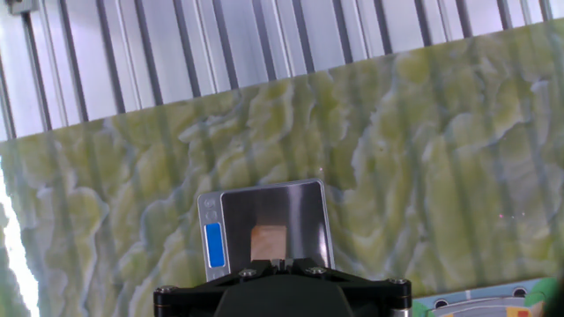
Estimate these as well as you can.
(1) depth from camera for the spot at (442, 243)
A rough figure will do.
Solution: 39 cm, roughly.
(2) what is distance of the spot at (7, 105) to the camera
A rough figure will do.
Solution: About 41 cm from the camera.
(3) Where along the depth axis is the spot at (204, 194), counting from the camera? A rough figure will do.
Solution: That's 39 cm.
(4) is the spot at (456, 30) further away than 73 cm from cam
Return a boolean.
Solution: false
